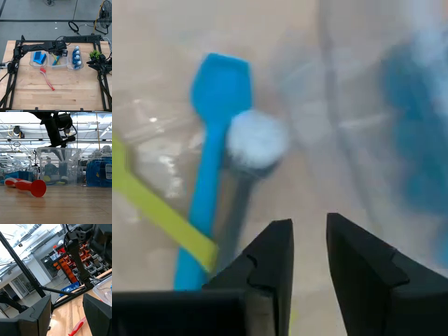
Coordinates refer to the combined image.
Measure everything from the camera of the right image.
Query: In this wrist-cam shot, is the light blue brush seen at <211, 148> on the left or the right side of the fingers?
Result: left
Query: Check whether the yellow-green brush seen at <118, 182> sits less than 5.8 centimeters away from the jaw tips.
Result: no
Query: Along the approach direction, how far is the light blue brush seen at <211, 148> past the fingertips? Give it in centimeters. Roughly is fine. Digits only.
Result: 11
